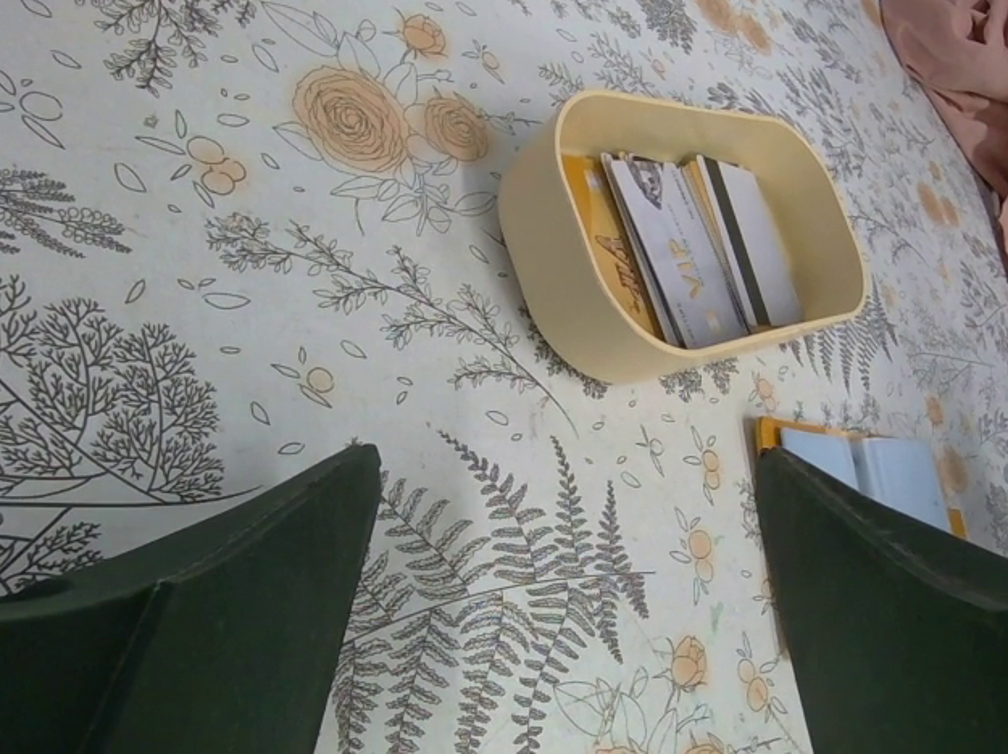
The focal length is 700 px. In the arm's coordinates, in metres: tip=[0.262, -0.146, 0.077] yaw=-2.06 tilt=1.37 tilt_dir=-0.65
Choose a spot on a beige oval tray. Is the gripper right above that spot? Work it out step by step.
Beige oval tray: at (607, 121)
Going straight down, the gripper lands at: (418, 521)
Error right in the picture ≈ 0.044 m
Error up in the picture ≈ 0.153 m
Picture right, in the arm's axes = (cos(yaw), sin(yaw)) = (cos(-2.06), sin(-2.06)) = (-0.470, -0.883)
Picture up, in the arm's axes = (-sin(yaw), cos(yaw)) = (0.883, -0.470)
Move = error right · picture right + error up · picture up = 0.044 · (-0.470, -0.883) + 0.153 · (0.883, -0.470) = (0.114, -0.111) m
New position = tip + move = (0.262, -0.146) + (0.114, -0.111) = (0.376, -0.257) m
Length of the move = √(0.114² + (-0.111)²) = 0.159 m
Lined up (within 0.02 m)? 0.159 ≥ 0.02, so no
